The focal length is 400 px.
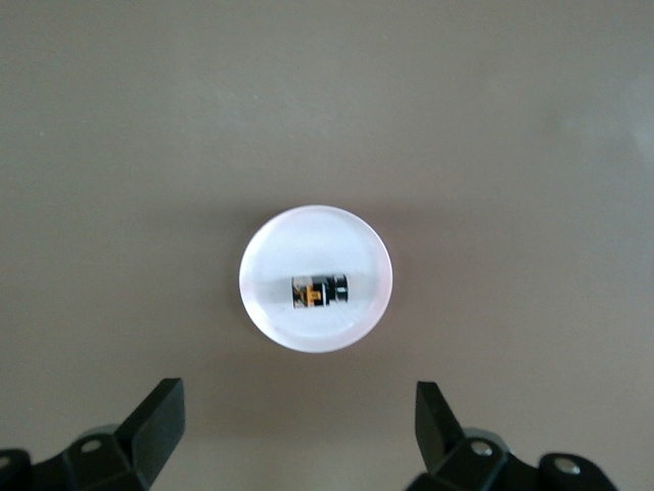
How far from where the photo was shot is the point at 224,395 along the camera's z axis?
0.526 m

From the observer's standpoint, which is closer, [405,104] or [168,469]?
[405,104]

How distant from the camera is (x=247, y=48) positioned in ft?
1.422

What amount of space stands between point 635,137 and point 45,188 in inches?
27.96

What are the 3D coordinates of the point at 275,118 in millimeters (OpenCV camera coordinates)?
(-62, -148, 452)

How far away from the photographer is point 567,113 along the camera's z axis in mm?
473

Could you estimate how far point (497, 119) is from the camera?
46.9 centimetres

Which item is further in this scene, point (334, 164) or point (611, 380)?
point (611, 380)

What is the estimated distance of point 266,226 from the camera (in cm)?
46.1

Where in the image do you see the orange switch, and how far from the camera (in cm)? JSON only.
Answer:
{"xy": [319, 292], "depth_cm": 46.5}

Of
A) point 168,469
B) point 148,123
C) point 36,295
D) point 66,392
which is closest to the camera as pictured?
point 148,123

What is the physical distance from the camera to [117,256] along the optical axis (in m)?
0.474

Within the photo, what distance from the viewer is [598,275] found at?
52.4 cm

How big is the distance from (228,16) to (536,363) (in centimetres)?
58.5

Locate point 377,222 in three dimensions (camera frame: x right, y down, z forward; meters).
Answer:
(0.059, -0.030, 0.487)

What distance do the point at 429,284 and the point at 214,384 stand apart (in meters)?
0.311

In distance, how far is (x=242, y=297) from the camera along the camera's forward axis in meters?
0.478

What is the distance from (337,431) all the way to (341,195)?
1.070 ft
